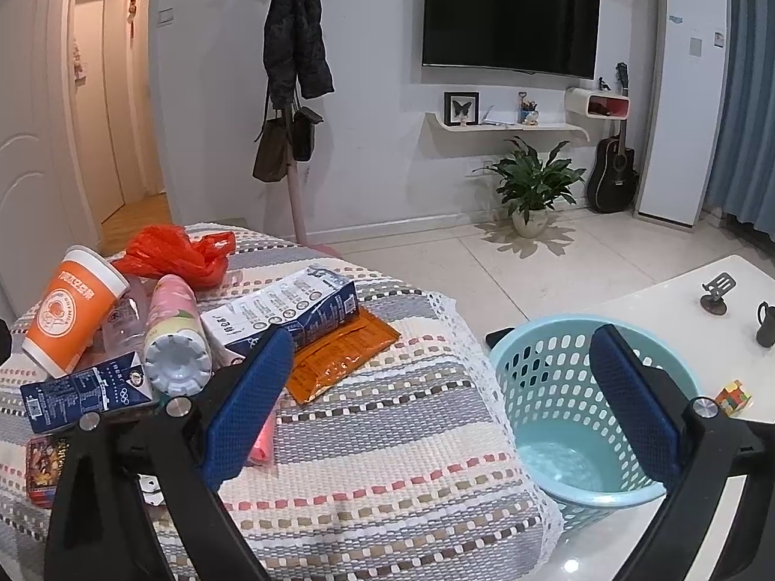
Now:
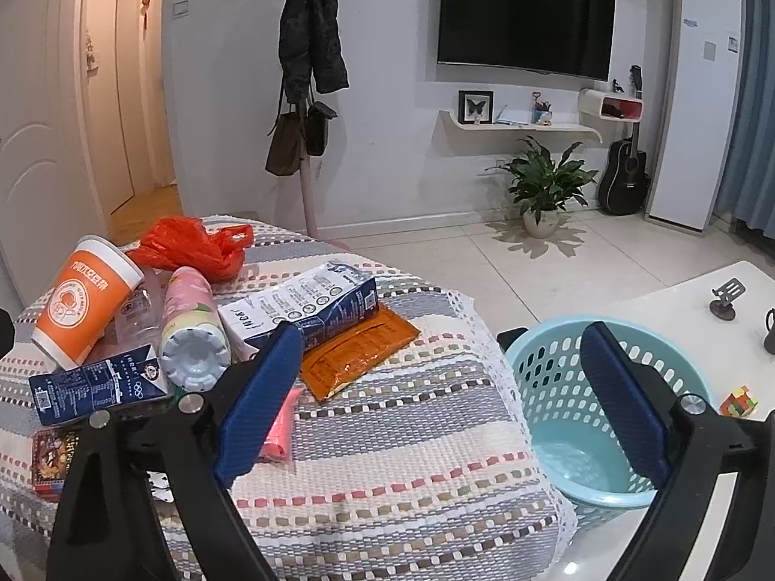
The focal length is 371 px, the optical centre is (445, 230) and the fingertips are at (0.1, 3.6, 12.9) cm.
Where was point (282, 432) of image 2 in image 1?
[265, 435]
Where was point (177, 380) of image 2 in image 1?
[161, 385]
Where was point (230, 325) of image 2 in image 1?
[212, 330]
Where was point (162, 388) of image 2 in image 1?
[147, 394]
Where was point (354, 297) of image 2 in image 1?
[333, 301]
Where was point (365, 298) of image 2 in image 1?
[345, 302]
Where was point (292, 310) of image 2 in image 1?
[272, 315]
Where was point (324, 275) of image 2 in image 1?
[304, 280]
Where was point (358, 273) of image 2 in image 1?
[338, 277]
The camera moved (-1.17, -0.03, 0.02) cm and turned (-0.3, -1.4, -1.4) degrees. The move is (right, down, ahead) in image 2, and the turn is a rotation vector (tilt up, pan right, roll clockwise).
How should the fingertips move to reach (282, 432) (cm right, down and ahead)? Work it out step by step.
Same point in image 1: (265, 435)
Lens distortion: too large to triangulate
Estimated depth ≈ 20.3 cm
Right of the camera ≈ -10.8 cm
Down from the camera ≈ 13.4 cm
Offset = (right, down, depth) − fingertips = (-10.8, 13.4, 20.3) − (0.1, 3.6, 12.9) = (-10.9, 9.8, 7.4) cm
Between the fingers? no
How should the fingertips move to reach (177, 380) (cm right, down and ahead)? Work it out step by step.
Same point in image 1: (161, 385)
Lens distortion: too large to triangulate
Estimated depth ≈ 17.6 cm
Right of the camera ≈ -17.0 cm
Down from the camera ≈ 9.5 cm
Offset = (right, down, depth) − fingertips = (-17.0, 9.5, 17.6) − (0.1, 3.6, 12.9) = (-17.1, 5.9, 4.7) cm
Between the fingers? no
